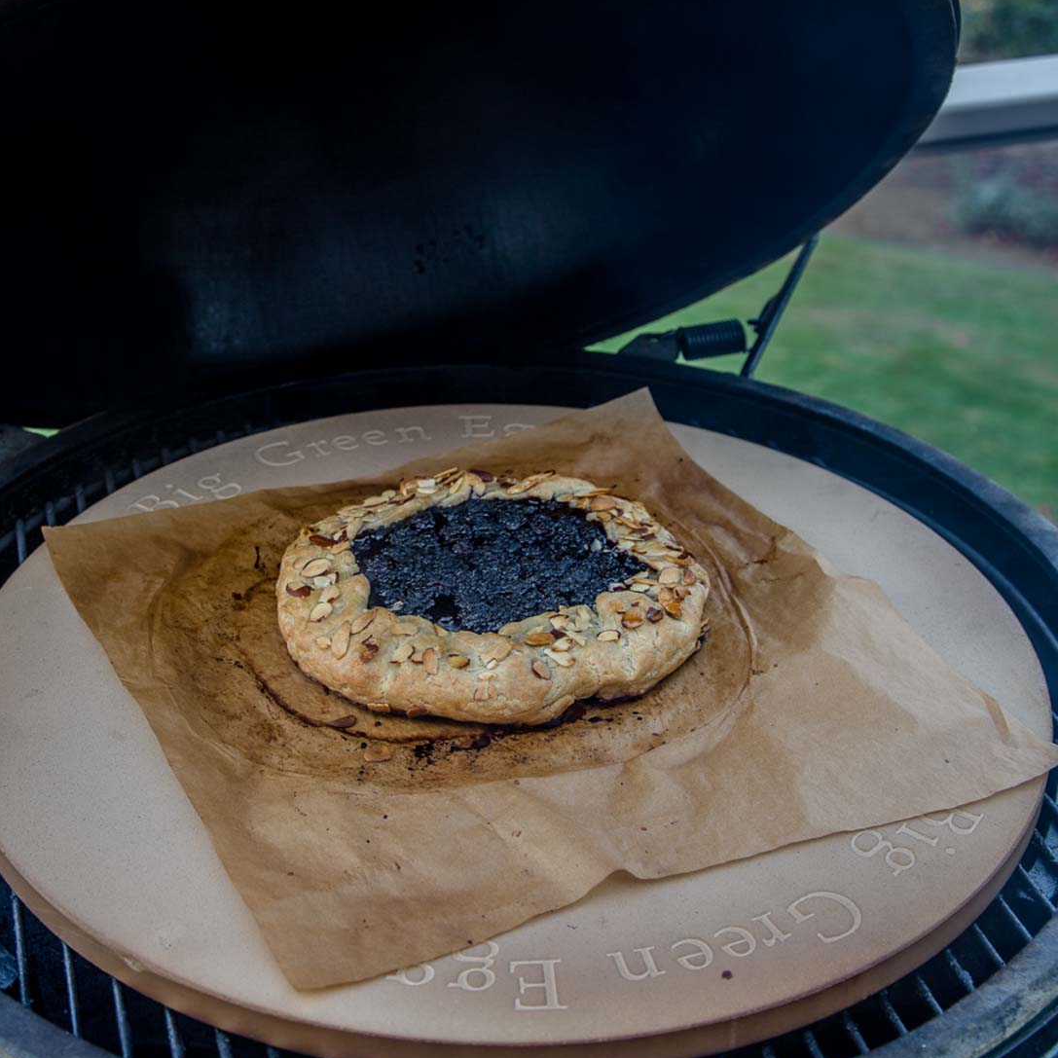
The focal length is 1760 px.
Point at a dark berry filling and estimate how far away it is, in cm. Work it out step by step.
Pixel: (490, 563)
Opposite edges: (360, 566), (639, 563)
Span in pixels = √((639 − 360)² + (566 − 563)²) = 279 px
Physical span ≈ 16.3 cm
Depth = focal length × physical span ÷ span in pixels = 1760 × 16.3 ÷ 279 = 102.8 cm
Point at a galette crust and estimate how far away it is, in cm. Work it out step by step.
Pixel: (507, 656)
Opposite edges: (279, 613), (703, 613)
Span in pixels = 703 − 279 = 424 px
Physical span ≈ 22.9 cm
Depth = focal length × physical span ÷ span in pixels = 1760 × 22.9 ÷ 424 = 95.1 cm
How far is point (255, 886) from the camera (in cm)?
79.6
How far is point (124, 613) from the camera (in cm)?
99.2
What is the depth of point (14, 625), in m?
0.99
